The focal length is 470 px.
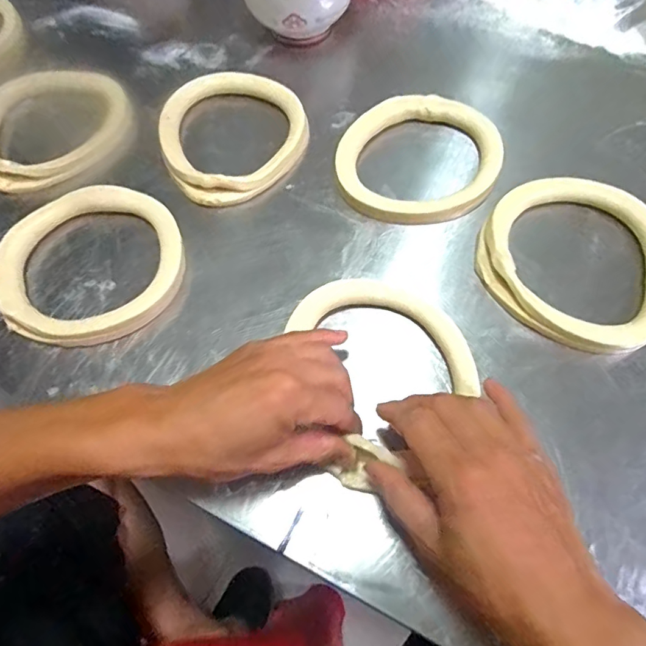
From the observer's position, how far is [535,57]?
544 millimetres

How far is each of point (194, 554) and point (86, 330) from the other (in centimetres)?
73.9

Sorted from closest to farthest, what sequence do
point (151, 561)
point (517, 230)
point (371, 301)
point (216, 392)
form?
1. point (216, 392)
2. point (371, 301)
3. point (517, 230)
4. point (151, 561)

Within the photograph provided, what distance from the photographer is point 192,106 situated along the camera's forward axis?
0.52 m

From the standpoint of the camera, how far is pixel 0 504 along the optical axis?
294 millimetres

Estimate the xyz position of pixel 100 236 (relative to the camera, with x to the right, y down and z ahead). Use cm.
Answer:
(-21.3, -8.3, 44.9)

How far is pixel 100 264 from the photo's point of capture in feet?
1.41

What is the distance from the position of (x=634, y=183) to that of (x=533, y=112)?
128 mm

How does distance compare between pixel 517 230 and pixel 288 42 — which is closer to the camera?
pixel 517 230

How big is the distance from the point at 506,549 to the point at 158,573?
62.8 centimetres

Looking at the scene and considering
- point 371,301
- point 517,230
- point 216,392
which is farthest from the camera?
point 517,230

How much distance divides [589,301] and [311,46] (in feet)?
1.46

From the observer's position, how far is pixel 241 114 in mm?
515

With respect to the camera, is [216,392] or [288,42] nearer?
[216,392]

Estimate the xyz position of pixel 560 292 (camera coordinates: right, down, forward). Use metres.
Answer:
(0.207, -0.027, 0.407)

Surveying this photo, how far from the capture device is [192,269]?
426 millimetres

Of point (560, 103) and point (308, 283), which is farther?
point (560, 103)

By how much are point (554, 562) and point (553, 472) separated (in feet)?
0.16

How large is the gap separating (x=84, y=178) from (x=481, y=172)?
403 mm

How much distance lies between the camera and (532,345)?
38.0 cm

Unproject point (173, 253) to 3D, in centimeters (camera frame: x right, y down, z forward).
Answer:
(-13.5, -6.2, 42.3)

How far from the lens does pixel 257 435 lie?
271mm

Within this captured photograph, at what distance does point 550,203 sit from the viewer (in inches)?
16.96
